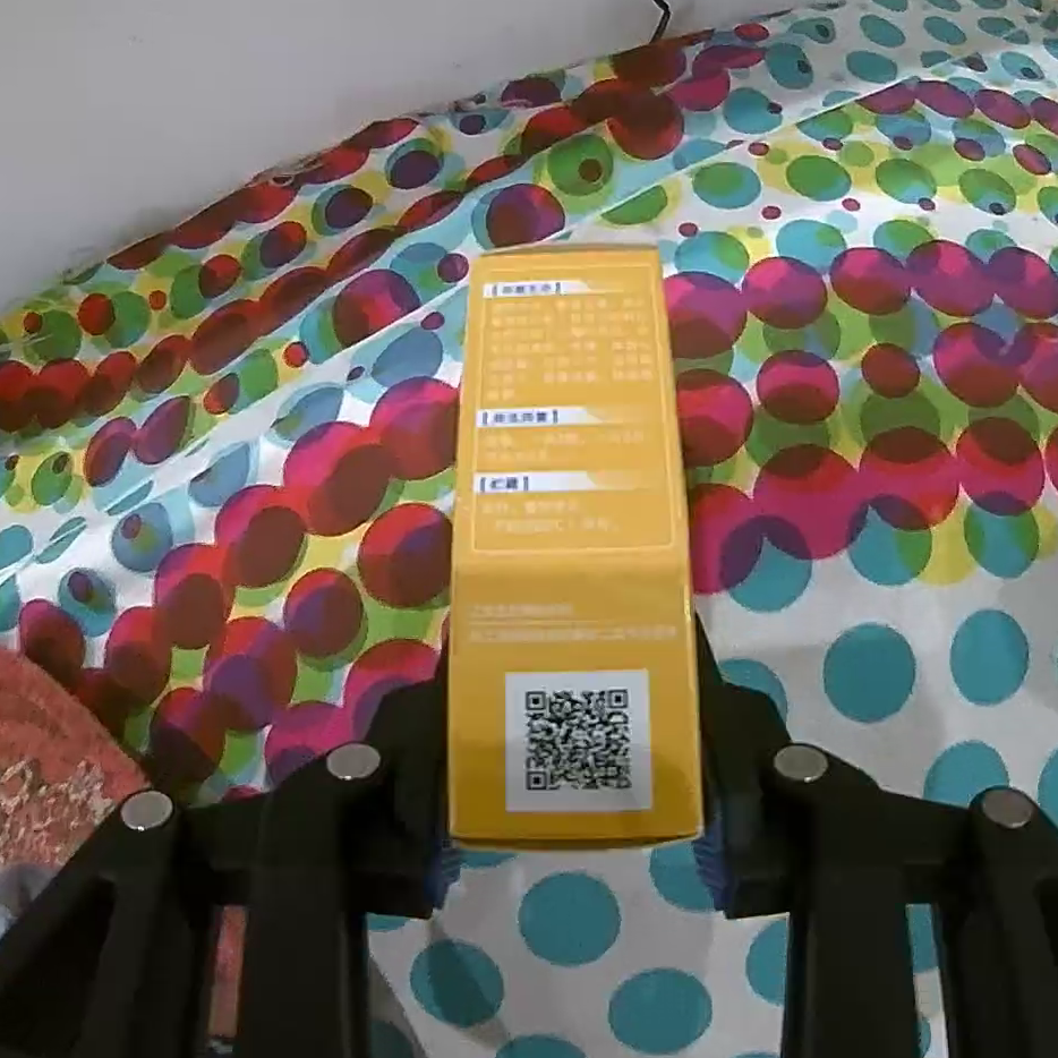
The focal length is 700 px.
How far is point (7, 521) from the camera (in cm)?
20.7
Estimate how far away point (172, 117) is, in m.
0.22
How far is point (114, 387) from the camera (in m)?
0.23
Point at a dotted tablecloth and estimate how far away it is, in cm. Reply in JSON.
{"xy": [982, 681], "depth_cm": 14.6}
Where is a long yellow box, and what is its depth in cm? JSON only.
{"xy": [571, 521], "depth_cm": 8.5}
